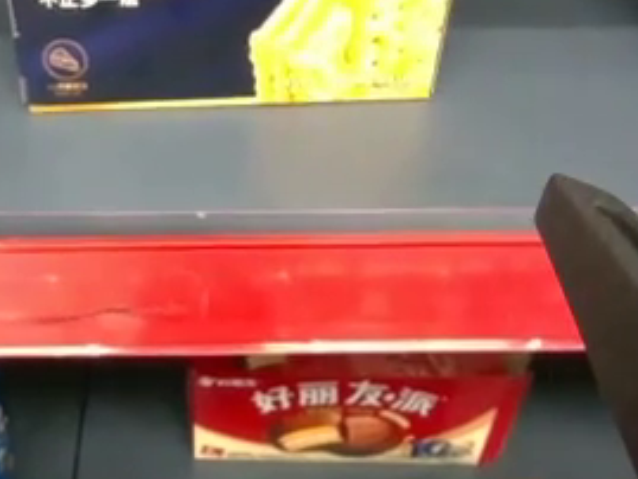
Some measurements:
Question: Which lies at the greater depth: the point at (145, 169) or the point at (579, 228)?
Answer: point at (145, 169)

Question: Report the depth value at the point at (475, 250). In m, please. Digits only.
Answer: 0.268

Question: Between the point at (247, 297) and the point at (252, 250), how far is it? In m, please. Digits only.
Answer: 0.017

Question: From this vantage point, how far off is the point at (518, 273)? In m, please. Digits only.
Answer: 0.273

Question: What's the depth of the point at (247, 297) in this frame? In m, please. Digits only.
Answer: 0.262

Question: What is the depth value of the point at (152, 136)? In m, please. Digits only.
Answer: 0.295

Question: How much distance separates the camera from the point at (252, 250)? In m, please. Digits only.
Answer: 0.256

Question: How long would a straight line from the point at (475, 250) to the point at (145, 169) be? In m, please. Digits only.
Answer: 0.118

